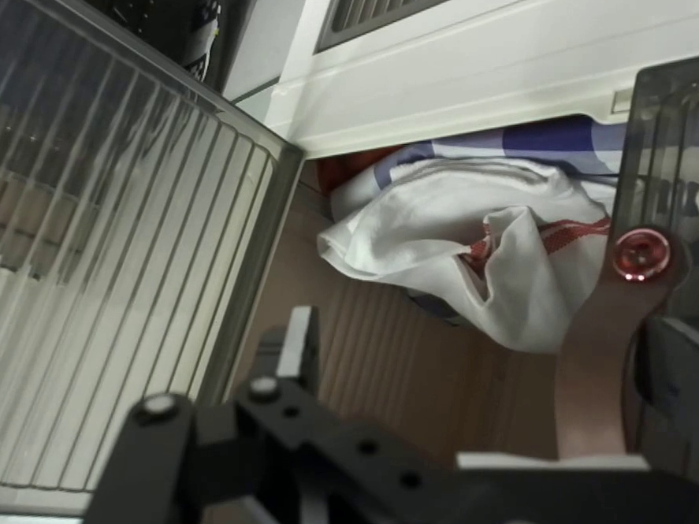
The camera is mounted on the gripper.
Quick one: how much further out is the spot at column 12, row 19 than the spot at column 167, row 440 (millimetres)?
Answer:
134
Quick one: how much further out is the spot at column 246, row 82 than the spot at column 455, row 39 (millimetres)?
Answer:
1295
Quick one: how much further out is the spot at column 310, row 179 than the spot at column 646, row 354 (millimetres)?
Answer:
197
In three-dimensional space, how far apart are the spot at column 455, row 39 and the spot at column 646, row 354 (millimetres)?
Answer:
156
